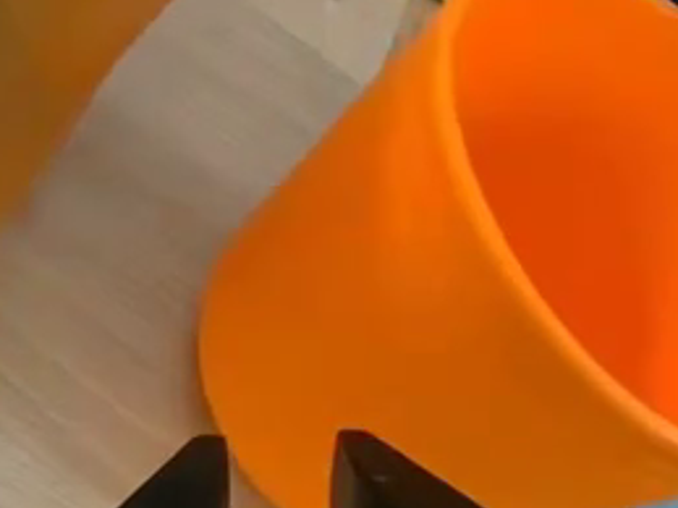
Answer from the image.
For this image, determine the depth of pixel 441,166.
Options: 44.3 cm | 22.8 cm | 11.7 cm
11.7 cm
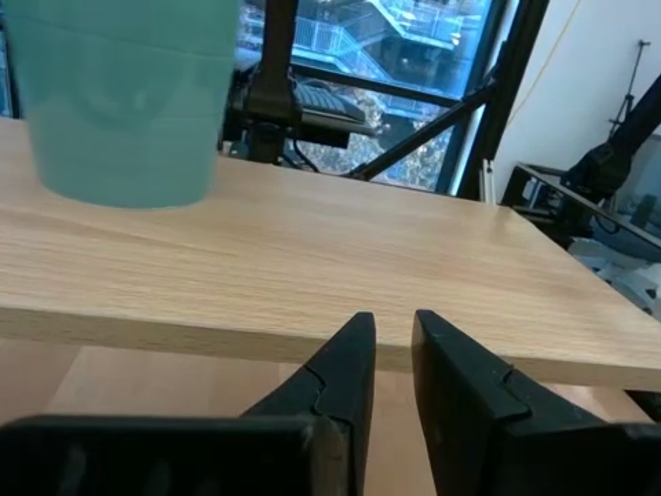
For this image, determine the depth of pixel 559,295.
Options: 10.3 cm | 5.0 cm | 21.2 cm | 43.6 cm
21.2 cm
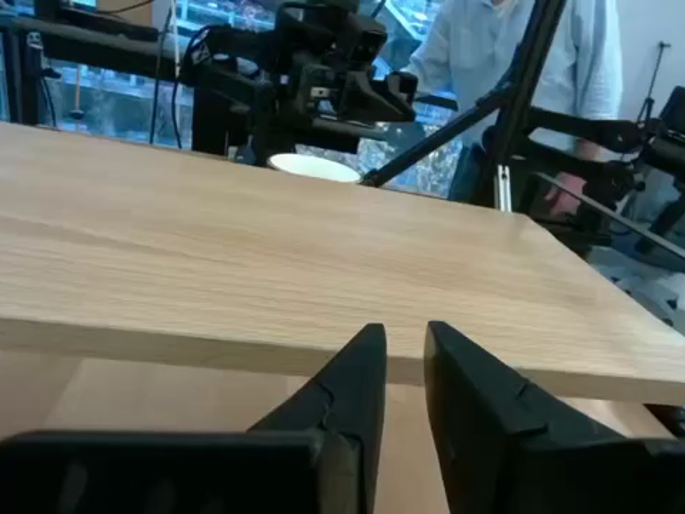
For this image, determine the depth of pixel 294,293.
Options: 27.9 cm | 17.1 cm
17.1 cm
